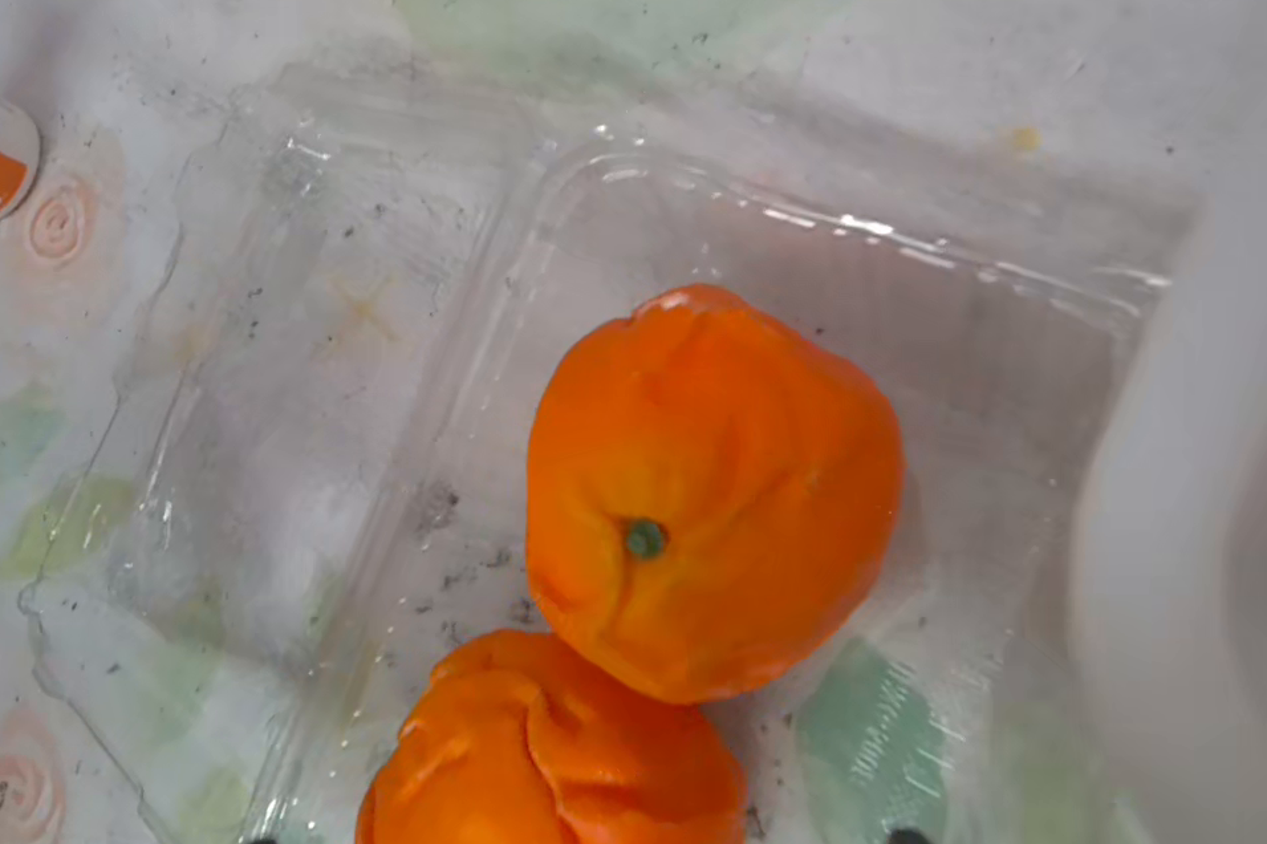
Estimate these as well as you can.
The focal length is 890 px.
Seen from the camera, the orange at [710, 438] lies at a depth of 15 cm.
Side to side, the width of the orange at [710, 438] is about 7 cm.
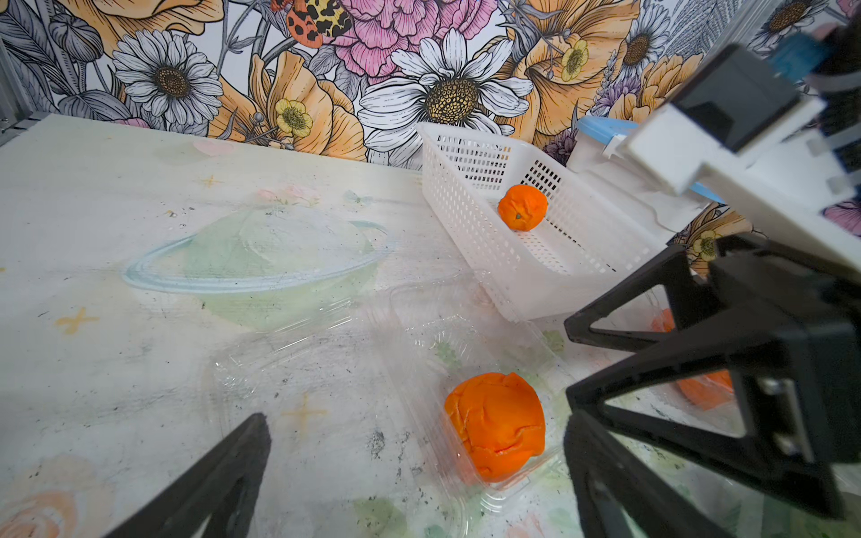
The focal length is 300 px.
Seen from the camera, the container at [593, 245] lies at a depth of 49 cm.
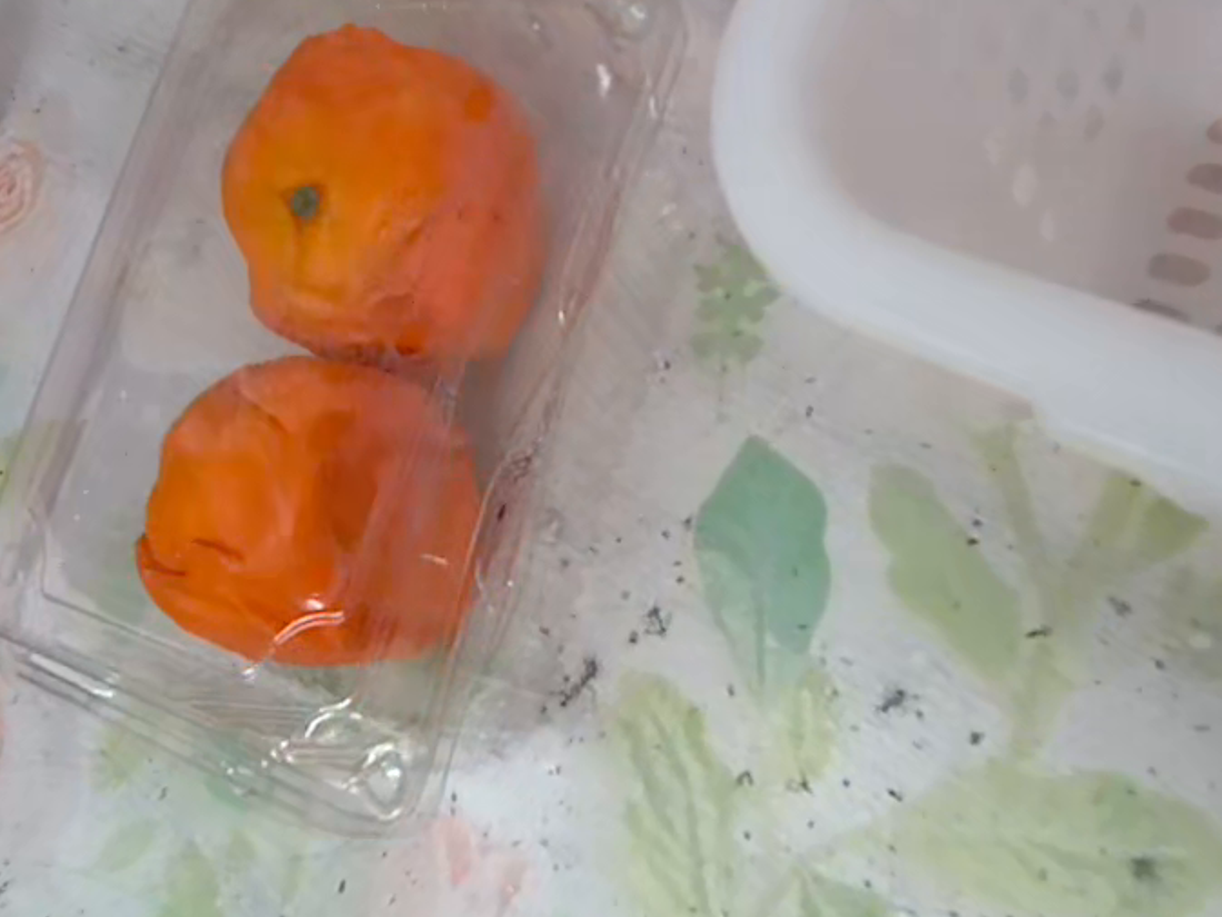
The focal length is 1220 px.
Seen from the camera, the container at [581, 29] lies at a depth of 33 cm.
